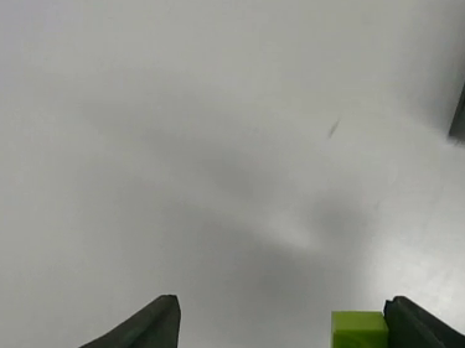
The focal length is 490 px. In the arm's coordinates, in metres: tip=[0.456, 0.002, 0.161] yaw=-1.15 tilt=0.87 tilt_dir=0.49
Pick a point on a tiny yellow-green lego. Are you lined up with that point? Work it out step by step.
Tiny yellow-green lego: at (360, 332)
Going straight down, the gripper lands at: (305, 271)
Error right in the picture ≈ 0.023 m
Error up in the picture ≈ -0.007 m
Picture right, in the arm's axes = (cos(yaw), sin(yaw)) = (cos(-1.15), sin(-1.15)) = (0.408, -0.913)
Picture up, in the arm's axes = (-sin(yaw), cos(yaw)) = (0.913, 0.408)
Move = error right × picture right + error up × picture up = 0.023 × (0.408, -0.913) + (-0.007) × (0.913, 0.408) = (0.003, -0.024) m
Goal = tip + move = (0.456, 0.002) + (0.003, -0.024) = (0.459, -0.022) m
Length of the move = √(0.003² + (-0.024)²) = 0.024 m
Lined up (within 0.02 m)? 0.024 ≥ 0.02, so no
